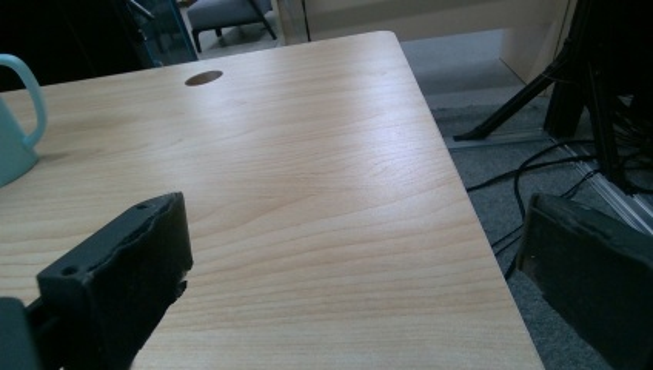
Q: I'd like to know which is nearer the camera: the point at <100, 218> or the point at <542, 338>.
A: the point at <100, 218>
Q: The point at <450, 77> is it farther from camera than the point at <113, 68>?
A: yes
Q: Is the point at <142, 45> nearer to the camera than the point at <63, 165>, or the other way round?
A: the point at <63, 165>
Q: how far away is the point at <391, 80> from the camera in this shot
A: 32.9cm
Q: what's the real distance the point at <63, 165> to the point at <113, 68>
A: 134.1cm
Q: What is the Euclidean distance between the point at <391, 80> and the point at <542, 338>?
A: 73.6cm
